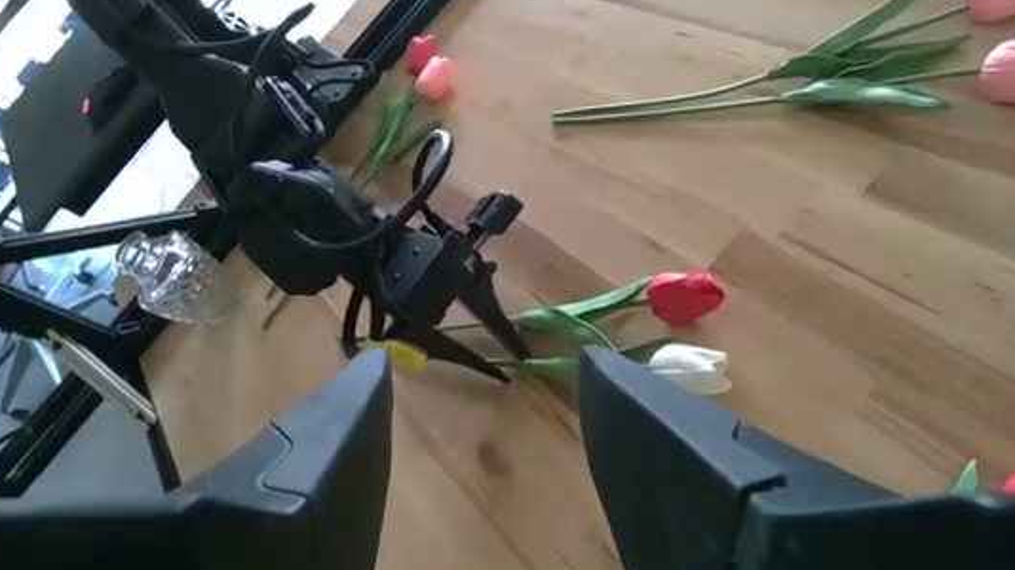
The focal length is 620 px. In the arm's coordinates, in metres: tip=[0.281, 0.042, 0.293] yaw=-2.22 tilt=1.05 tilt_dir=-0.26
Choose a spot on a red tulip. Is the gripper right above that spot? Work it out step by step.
Red tulip: pixel (683, 293)
Where the gripper would land: (782, 562)
Offset right in the image ≈ -0.011 m
Offset up in the image ≈ 0.152 m
Image right, in the arm's axes = (cos(yaw), sin(yaw)) = (cos(-2.22), sin(-2.22)) = (-0.605, -0.797)
Image up, in the arm's axes = (-sin(yaw), cos(yaw)) = (0.797, -0.605)
Move = offset right · image right + offset up · image up = -0.011 · (-0.605, -0.797) + 0.152 · (0.797, -0.605) = (0.128, -0.083) m
Target = tip + move = (0.281, 0.042) + (0.128, -0.083) = (0.409, -0.041) m
Distance to move = √(0.128² + (-0.083)²) = 0.153 m
Lined up (within 0.02 m)? 0.153 ≥ 0.02, so no
